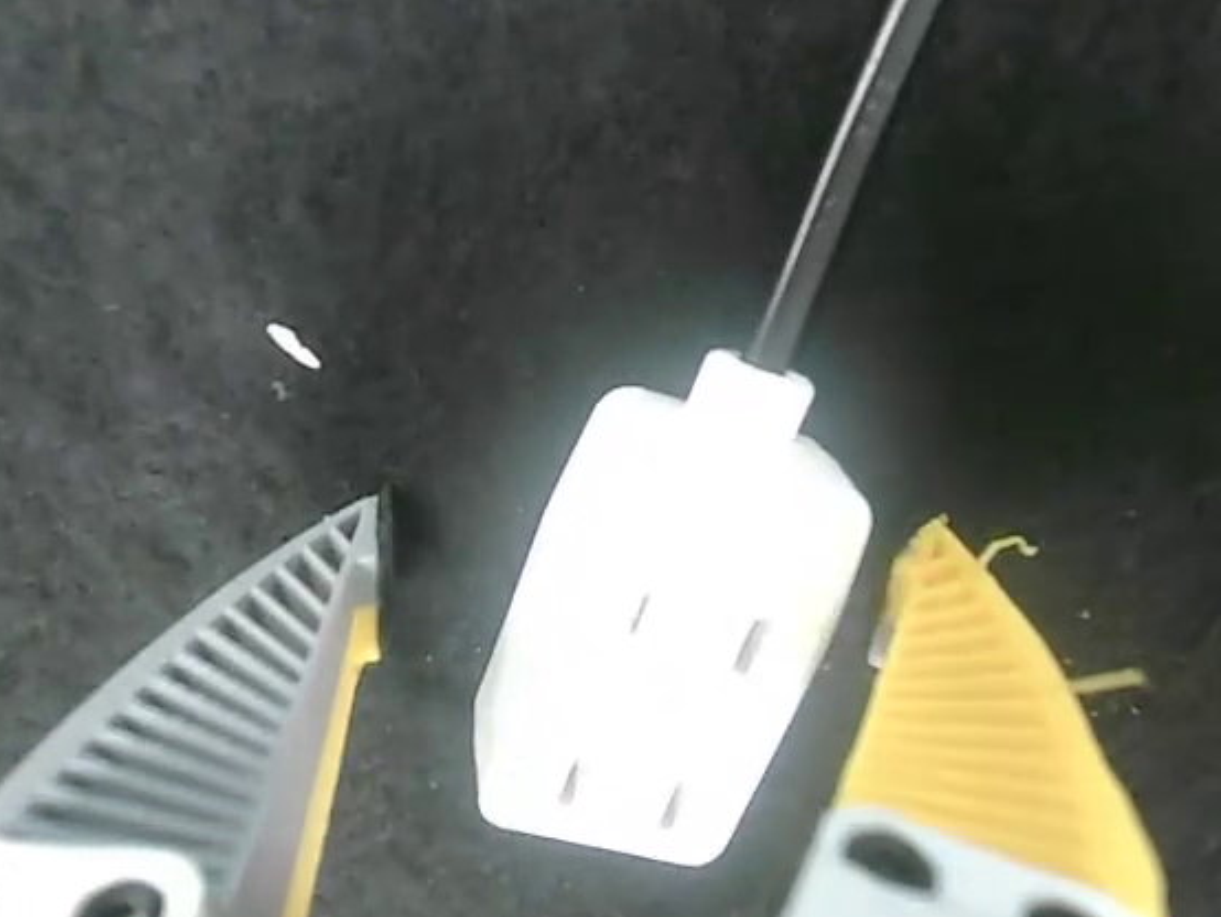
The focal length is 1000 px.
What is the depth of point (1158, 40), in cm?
9.4
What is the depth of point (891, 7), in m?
0.093
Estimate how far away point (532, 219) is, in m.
0.101
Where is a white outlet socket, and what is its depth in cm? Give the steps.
Location: (679, 624)
Endpoints: (587, 846), (763, 370)
Span in pixels = sqrt((763 - 587)**2 + (846 - 370)**2) = 507 px
True span ~ 5.3 cm
Depth = focal length * true span / span in pixels = 1000 * 5.3 / 507 = 10.5 cm
